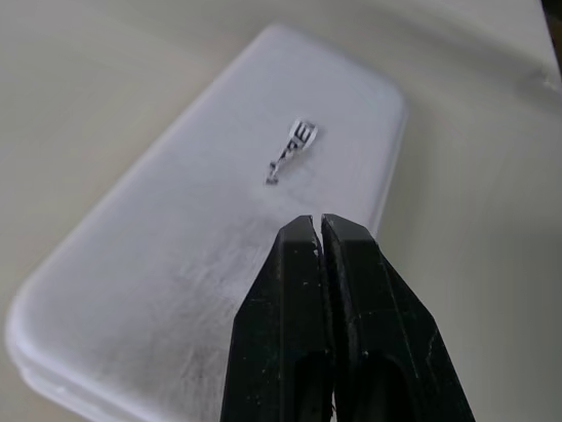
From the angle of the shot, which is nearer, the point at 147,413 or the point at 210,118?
the point at 147,413

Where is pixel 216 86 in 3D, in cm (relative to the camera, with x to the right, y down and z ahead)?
(-2.9, -5.5, 17.8)

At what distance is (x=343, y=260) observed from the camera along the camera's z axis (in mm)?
73

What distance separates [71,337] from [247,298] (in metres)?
0.063

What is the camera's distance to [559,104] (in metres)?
0.361

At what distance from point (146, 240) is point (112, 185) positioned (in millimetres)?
35

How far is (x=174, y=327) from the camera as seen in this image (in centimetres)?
11.3

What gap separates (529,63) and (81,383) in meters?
0.455

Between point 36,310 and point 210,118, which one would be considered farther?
point 210,118

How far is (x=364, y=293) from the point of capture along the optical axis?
6.7 centimetres

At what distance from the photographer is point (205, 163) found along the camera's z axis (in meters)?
0.149

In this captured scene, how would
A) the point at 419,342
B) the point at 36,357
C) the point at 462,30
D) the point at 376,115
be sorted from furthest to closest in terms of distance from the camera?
the point at 462,30 > the point at 376,115 > the point at 36,357 > the point at 419,342

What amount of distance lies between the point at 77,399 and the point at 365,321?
3.31 inches

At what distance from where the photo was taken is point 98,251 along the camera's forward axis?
4.63 inches

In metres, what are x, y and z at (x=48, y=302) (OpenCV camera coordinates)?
(-0.061, 0.024, 0.107)

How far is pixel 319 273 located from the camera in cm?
7.1

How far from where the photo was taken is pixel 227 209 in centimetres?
14.1

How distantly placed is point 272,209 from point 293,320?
0.088 meters

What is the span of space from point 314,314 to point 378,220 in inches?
4.89

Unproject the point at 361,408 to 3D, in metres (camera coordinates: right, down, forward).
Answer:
(0.012, 0.030, 0.063)

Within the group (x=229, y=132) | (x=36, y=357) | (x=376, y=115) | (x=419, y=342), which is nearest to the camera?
(x=419, y=342)

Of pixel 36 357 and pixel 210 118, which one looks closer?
pixel 36 357

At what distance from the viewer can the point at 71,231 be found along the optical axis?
0.130 m
